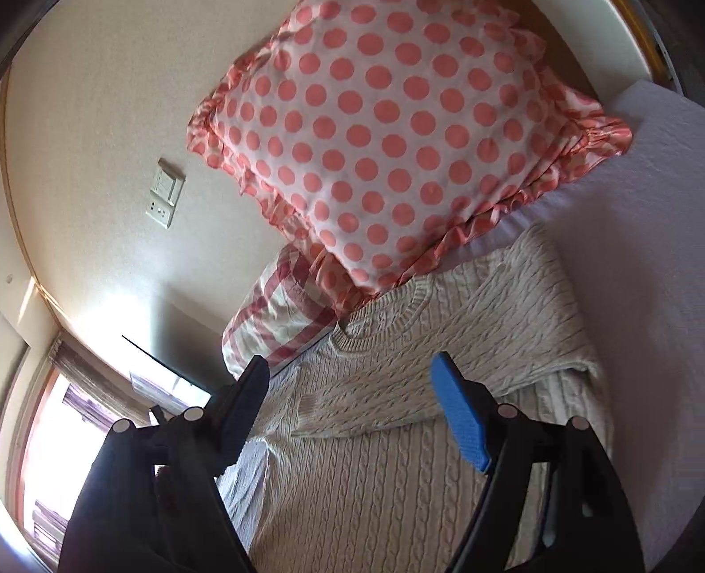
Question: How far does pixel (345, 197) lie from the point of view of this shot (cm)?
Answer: 33.0 cm

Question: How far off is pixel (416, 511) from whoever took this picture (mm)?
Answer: 166 mm

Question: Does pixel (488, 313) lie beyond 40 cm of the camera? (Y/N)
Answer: N

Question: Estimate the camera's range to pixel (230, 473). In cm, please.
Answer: 49.2 cm

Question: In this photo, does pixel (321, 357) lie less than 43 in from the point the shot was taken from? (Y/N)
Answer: Y

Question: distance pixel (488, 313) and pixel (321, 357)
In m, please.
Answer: 0.312 m

